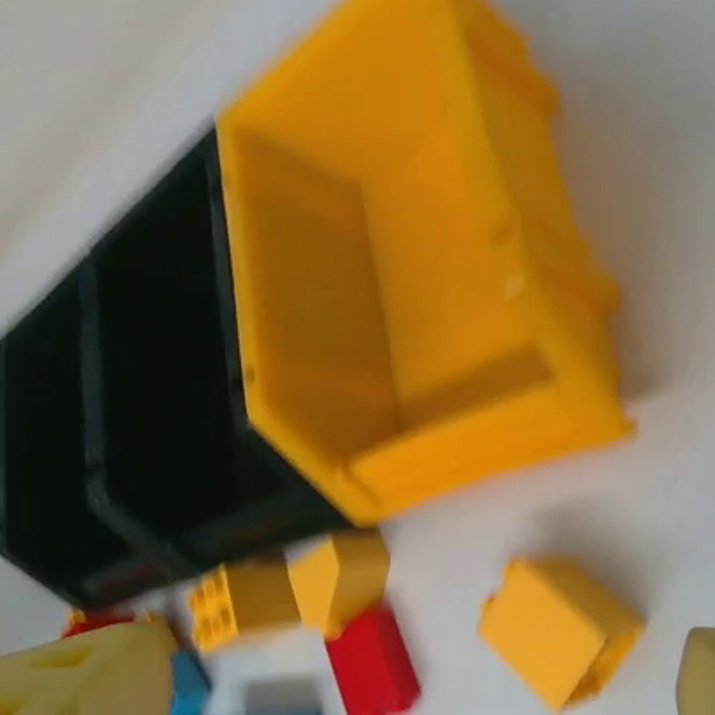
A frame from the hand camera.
Tapping the yellow brick located at (554, 623) on its right edge sends it which way, away from the centre or toward the centre of the image?
Options: away from the centre | toward the centre
toward the centre

If I push the yellow brick located at (554, 623) from its right side, will it move toward the centre or away from the centre of the photo?
Options: toward the centre | away from the centre
toward the centre

